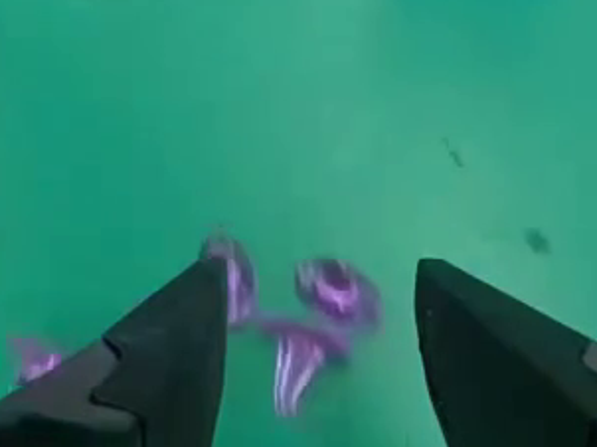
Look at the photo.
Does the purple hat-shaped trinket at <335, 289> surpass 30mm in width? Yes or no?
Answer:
No.
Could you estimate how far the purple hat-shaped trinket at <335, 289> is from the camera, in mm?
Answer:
166mm or so.
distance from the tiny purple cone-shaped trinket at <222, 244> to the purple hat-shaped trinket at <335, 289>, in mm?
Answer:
Estimated: 32mm.
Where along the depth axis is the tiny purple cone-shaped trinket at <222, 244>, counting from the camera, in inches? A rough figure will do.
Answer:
7in.
